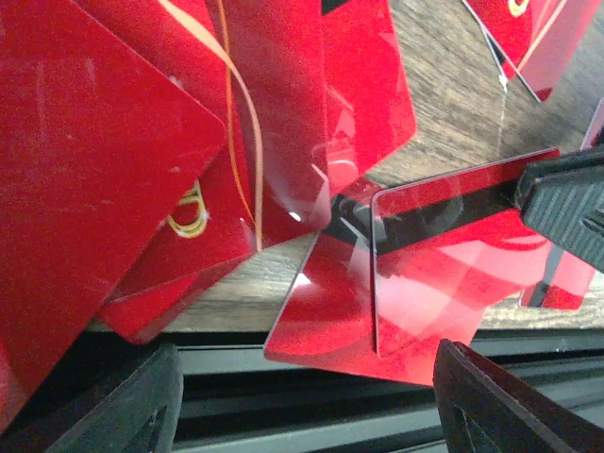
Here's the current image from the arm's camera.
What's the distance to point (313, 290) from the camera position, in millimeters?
Somewhere near 98 millimeters.
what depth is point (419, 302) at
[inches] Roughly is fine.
Point (419, 302) sits about 5 inches away.
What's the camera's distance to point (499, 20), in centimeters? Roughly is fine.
The depth is 10 centimeters.
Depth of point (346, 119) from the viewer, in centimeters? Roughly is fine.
Estimated at 9 centimeters.
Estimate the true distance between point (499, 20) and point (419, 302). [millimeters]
85 millimeters or so.
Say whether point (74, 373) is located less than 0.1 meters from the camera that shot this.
Yes
